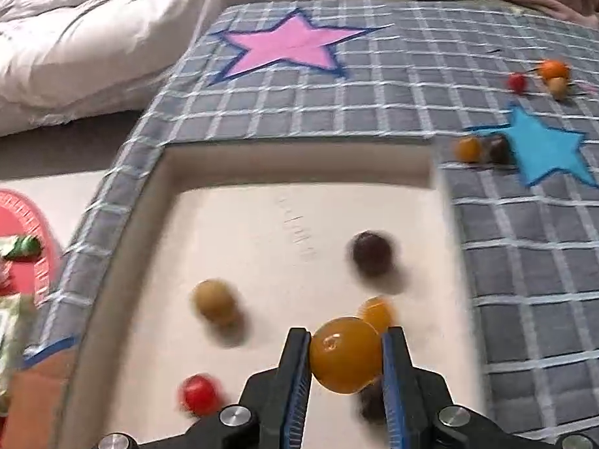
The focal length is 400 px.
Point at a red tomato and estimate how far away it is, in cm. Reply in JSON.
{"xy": [198, 392], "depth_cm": 17.9}
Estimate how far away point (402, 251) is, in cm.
25.9
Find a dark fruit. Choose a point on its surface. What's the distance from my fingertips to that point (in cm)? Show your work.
Where the fingertips would meet: at (346, 341), depth ≈ 13.1 cm
Dark fruit: at (373, 250), depth ≈ 23.1 cm
Forward = object depth - fingertip depth = 23.1 - 13.1 = 10.0 cm
Right of the fingertips ≈ 1.5 cm
Down from the fingertips ≈ -2.6 cm
Distance = √(forward² + right² + down²) = √(10.0² + 1.5² + (-2.6)²) = 10.4 cm
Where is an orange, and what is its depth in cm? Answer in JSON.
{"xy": [343, 348], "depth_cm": 11.1}
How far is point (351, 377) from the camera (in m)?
0.11
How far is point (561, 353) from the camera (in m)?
0.21
